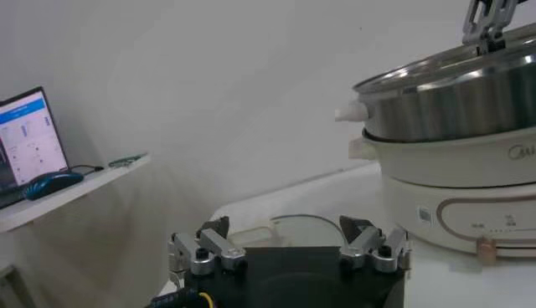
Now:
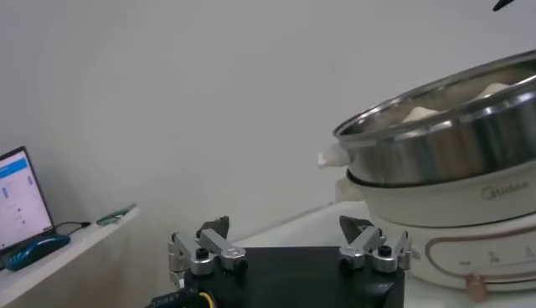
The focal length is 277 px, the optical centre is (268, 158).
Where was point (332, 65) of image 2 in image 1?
[359, 24]
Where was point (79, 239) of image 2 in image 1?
[92, 178]
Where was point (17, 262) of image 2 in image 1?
[33, 192]
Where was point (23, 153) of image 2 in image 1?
[40, 93]
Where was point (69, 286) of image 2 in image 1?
[83, 227]
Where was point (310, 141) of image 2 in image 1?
[326, 104]
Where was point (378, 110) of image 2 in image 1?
[404, 71]
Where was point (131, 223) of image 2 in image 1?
[142, 168]
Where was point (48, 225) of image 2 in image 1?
[64, 166]
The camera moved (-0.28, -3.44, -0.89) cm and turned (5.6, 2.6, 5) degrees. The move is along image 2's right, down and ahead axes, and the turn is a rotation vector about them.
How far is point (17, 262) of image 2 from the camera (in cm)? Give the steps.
In image 1: (33, 192)
Lens distortion: small
Corrected for the turn = (33, 192) rotated by (-5.6, -2.6, -5) degrees = (10, 244)
Disparity in y = 244 - 262 = -18 px
Pixels from centre = 244 - 158 = 86 px
Depth = (focal length × move down - pixels from centre × move ahead) / disparity = (277 × (-3.44) - 86 × (-0.89)) / (-18) = (-952.88 - (-76.54)) / (-18) = -876.34 / (-18) = 48.7 cm
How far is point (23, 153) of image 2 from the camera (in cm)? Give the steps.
In image 1: (40, 93)
Lens distortion: small
Corrected for the turn = (40, 93) rotated by (-5.6, -2.6, -5) degrees = (18, 140)
Disparity in y = 140 - 153 = -13 px
Pixels from centre = 140 - 158 = -18 px
Depth = (focal length × move down - pixels from centre × move ahead) / disparity = (277 × (-3.44) - (-18) × (-0.89)) / (-13) = (-952.88 - 16.02) / (-13) = -968.9 / (-13) = 74.5 cm
